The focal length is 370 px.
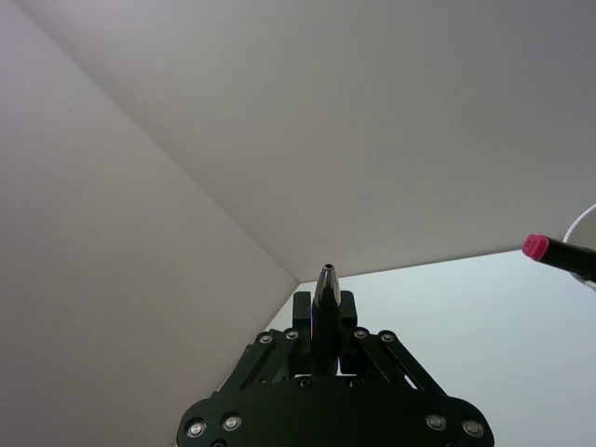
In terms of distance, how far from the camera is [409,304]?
19.86 inches

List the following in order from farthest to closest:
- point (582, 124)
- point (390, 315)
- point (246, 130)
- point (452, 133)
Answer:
1. point (246, 130)
2. point (390, 315)
3. point (452, 133)
4. point (582, 124)

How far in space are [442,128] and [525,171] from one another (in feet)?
0.300

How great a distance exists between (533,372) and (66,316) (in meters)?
0.723

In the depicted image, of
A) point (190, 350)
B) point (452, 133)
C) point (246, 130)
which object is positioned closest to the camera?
point (452, 133)

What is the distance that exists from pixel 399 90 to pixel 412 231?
8.60 inches

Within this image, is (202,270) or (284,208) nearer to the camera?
(284,208)

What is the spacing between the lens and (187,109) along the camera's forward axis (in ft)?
2.106

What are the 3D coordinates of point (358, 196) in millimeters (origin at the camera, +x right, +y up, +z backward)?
(87, 40, -539)

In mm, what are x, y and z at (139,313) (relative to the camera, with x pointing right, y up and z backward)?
(-321, -180, -728)

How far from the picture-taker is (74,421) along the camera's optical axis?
635 millimetres

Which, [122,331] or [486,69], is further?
[122,331]

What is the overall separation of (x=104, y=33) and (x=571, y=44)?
67.3 centimetres

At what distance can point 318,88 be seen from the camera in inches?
17.31

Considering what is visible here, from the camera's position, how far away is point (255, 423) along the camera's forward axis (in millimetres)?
107

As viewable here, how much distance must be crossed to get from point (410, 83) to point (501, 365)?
28.1 cm

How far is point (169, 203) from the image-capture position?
0.814 m

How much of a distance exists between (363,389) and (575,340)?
0.276 metres

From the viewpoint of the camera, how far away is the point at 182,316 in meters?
0.768

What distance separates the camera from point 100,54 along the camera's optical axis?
687 millimetres

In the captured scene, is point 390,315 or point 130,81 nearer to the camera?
point 390,315

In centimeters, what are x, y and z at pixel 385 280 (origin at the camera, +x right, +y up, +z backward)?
(14.2, -9.5, -60.9)

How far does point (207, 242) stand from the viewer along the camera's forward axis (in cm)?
83.4
